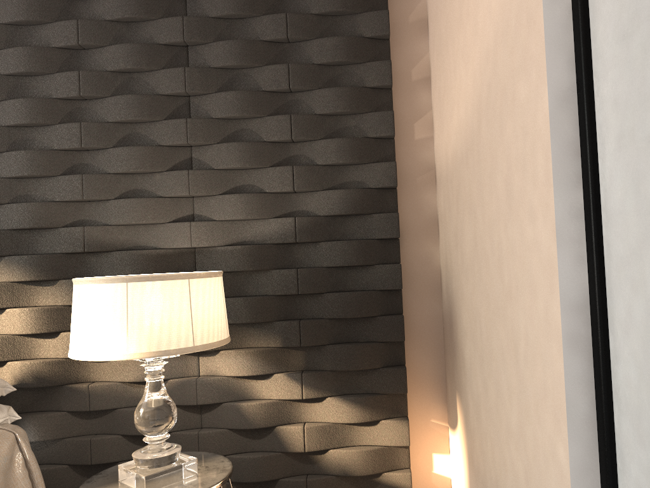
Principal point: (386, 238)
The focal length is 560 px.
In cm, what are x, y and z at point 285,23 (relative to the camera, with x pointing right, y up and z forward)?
(-39, 84, 217)

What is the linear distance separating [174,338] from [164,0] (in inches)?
54.7

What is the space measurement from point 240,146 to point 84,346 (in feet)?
3.05

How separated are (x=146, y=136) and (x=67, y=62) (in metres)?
0.42

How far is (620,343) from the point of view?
0.71m

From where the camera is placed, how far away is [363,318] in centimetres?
218

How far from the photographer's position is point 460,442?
1.88m

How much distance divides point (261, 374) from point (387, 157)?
0.97 meters

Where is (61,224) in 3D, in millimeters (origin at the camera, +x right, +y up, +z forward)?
(-1243, 53, 2139)

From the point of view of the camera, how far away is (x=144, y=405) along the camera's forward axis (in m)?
1.69

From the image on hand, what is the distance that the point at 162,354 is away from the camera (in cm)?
154

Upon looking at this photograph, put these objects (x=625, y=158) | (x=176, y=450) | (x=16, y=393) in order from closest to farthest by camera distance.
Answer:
(x=625, y=158)
(x=176, y=450)
(x=16, y=393)

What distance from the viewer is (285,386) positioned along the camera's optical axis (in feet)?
7.00

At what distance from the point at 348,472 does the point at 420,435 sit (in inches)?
12.5

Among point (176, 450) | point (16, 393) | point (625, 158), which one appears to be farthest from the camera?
point (16, 393)

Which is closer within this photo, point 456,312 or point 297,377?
point 456,312

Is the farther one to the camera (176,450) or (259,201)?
(259,201)

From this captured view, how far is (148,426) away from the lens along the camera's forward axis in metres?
1.68

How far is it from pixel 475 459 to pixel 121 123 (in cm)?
177

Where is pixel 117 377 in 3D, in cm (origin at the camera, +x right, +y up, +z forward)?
(-102, -53, 212)

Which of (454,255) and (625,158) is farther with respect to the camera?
(454,255)

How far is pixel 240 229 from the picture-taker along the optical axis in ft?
7.14

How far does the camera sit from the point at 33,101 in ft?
6.98
